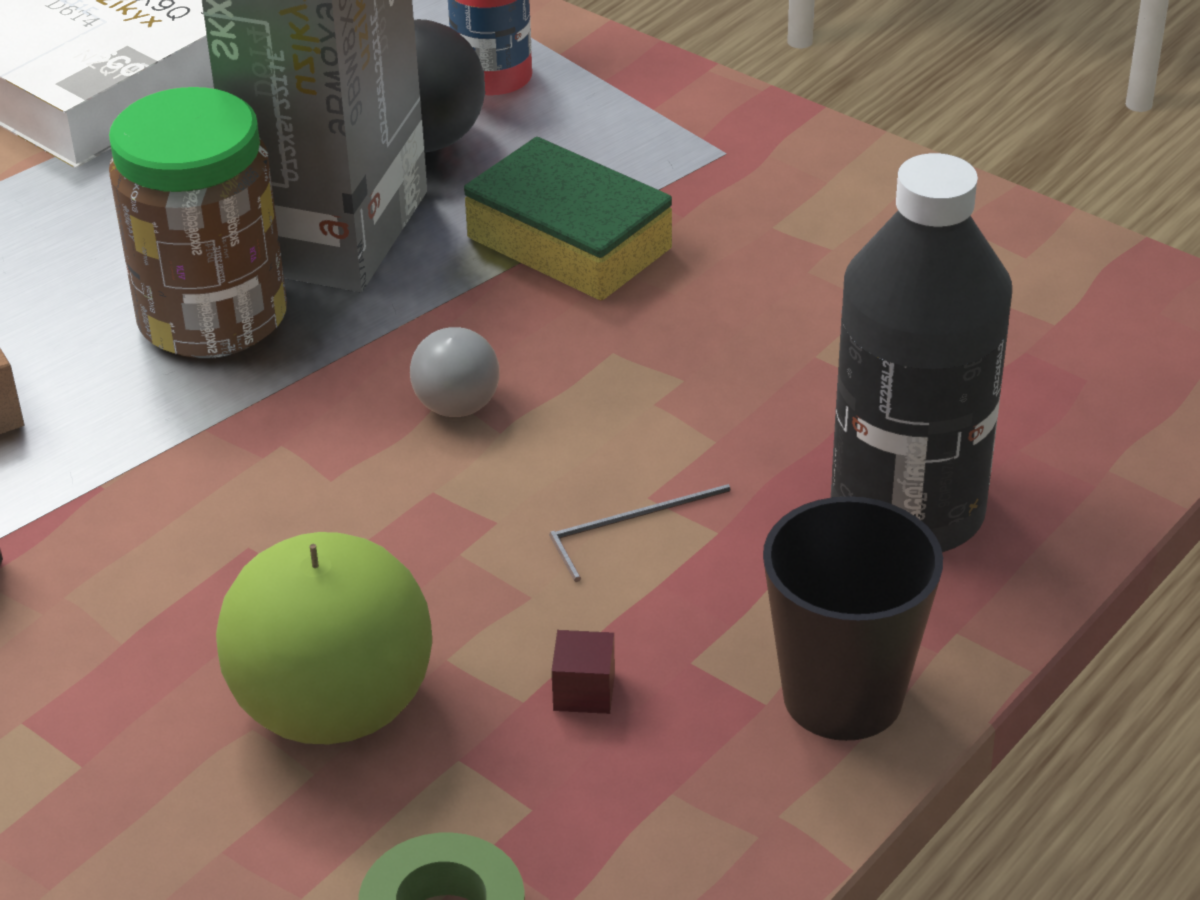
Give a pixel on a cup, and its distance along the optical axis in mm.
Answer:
[849, 575], 929 mm

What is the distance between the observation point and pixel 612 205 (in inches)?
44.68

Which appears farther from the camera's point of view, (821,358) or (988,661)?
(821,358)

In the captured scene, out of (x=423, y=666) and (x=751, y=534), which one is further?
(x=751, y=534)

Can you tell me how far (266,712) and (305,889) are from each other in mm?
67

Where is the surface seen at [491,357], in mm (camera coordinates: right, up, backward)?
(-48, 41, -1052)

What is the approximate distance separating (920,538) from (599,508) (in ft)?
0.564

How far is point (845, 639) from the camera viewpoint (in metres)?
0.871

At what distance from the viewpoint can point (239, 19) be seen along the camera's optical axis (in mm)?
1056

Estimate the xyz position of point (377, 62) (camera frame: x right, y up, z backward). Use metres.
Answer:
(-0.102, 0.178, -1.101)

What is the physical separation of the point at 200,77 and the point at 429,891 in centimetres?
55.8

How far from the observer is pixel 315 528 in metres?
1.015

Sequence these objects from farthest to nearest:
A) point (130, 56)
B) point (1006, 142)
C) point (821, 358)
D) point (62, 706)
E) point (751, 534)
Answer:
point (1006, 142), point (130, 56), point (821, 358), point (751, 534), point (62, 706)

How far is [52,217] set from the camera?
119.0 centimetres

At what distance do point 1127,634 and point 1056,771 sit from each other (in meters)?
0.168

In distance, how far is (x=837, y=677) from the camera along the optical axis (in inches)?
35.01

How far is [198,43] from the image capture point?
125.4 cm

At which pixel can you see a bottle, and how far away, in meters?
(923, 355), 0.926 meters

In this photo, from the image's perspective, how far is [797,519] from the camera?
0.907m
